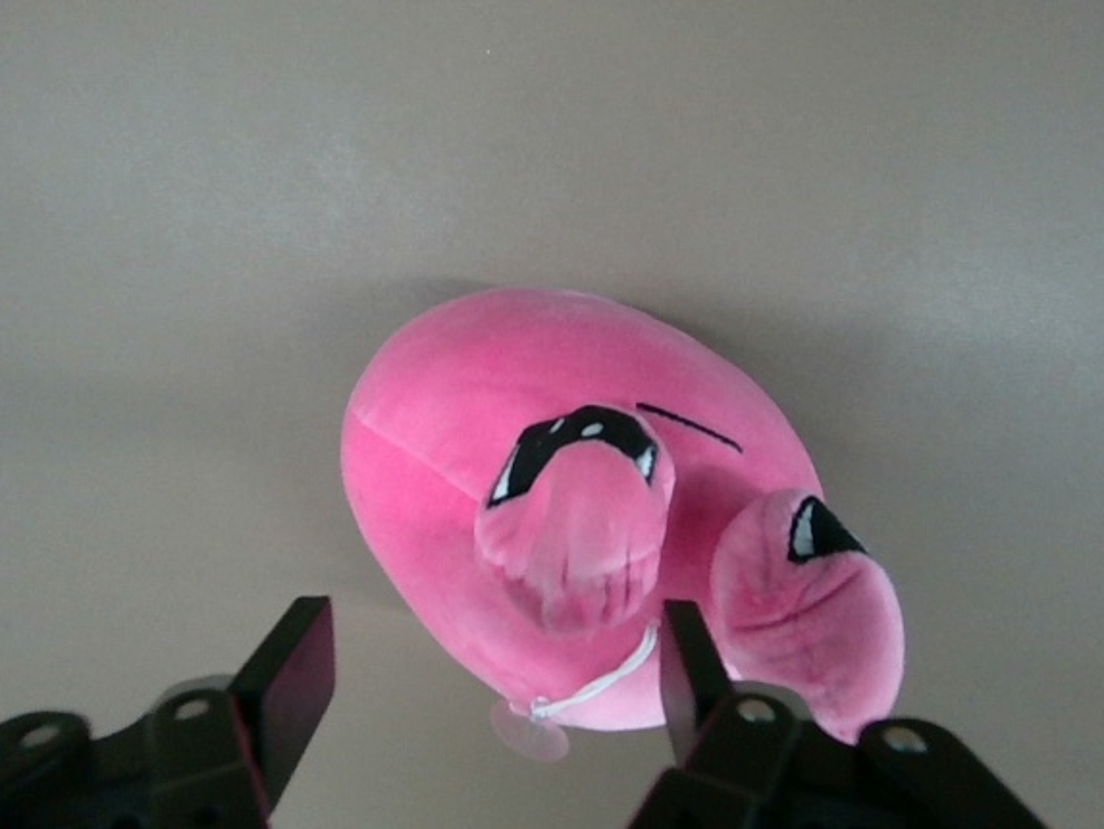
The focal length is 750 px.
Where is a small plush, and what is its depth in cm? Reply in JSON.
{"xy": [563, 467], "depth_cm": 16.7}
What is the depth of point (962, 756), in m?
0.099
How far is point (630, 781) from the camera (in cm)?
37.3
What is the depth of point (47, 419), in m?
0.338
